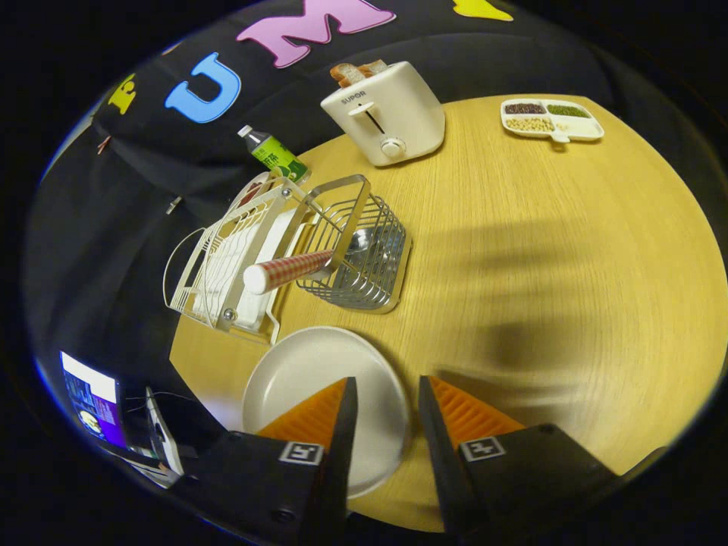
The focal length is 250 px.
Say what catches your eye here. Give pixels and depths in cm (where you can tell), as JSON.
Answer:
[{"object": "screen", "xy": [91, 398]}, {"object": "white wire dish rack", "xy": [230, 258]}, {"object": "white round plate", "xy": [309, 371], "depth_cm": 23.6}, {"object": "spoon", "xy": [297, 269], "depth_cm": 14.0}, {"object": "white toaster", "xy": [387, 113], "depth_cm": 25.5}, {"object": "metal wire basket", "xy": [366, 254]}]

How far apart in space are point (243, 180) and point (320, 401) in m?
1.026

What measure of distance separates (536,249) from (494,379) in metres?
0.131

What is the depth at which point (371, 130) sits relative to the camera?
0.934 feet

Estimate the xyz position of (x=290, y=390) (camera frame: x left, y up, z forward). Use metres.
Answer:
(0.083, -0.145, 0.234)

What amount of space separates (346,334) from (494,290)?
0.445ft

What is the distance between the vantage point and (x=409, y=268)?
245 mm

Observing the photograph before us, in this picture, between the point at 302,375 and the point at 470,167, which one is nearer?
the point at 302,375

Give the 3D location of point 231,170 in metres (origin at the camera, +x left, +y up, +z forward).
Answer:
(0.536, 0.469, 0.808)

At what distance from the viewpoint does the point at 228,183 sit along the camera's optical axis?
2.902 ft

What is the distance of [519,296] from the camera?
6.74 inches

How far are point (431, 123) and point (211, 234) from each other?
60.4 centimetres

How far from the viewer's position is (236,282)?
266 millimetres

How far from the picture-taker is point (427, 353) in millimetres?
192

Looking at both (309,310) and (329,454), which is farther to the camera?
(309,310)

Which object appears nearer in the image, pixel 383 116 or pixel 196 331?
pixel 383 116

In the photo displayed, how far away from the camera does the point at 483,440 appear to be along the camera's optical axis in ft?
0.197

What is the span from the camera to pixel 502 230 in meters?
0.207
